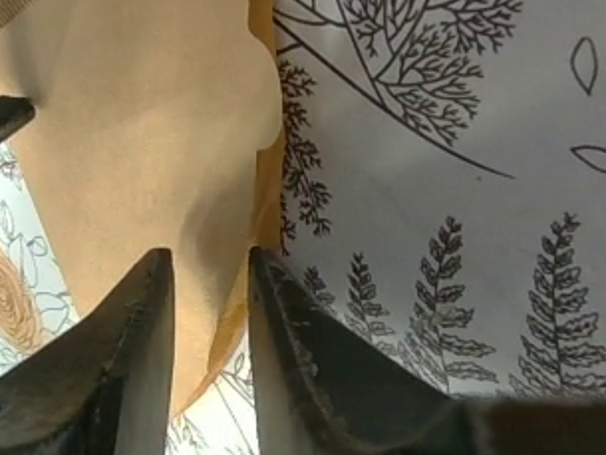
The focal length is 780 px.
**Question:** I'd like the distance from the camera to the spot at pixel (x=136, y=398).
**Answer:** 10.8 centimetres

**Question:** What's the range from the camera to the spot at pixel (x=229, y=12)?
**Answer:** 13.2 centimetres

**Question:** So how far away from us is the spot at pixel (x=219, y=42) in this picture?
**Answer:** 13.6 centimetres

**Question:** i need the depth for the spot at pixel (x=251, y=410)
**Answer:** 17.6 centimetres

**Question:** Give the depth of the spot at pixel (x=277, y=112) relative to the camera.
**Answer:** 13.3 centimetres

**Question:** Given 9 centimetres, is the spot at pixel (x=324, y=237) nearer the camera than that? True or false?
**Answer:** false

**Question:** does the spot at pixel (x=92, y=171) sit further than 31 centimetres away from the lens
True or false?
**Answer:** false

